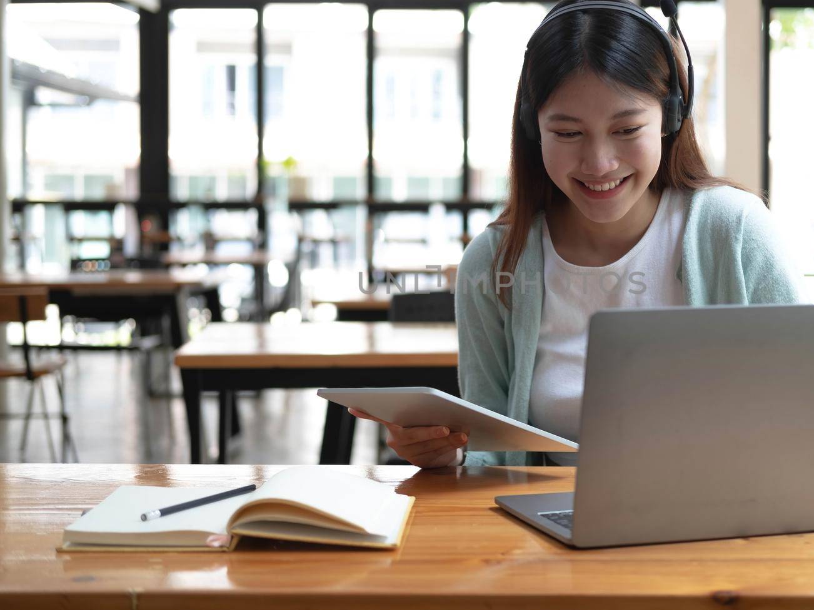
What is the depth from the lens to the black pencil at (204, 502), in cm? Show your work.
Edge pixels: (140, 518), (256, 486)
True size parallel to the image plane ≈ 13.1 cm
Size in pixels = √((256 − 140)² + (518 − 486)²) = 120 px
Focal length ≈ 990 px
Distance = focal length × true size / size in pixels = 990 × 13.1 / 120 = 108.1 cm
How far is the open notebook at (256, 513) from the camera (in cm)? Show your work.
Edge pixels: (90, 509), (412, 506)
True size parallel to the image plane ≈ 31.8 cm
Size in pixels = √((412 − 90)² + (509 − 506)²) = 322 px
Distance = focal length × true size / size in pixels = 990 × 31.8 / 322 = 97.8 cm
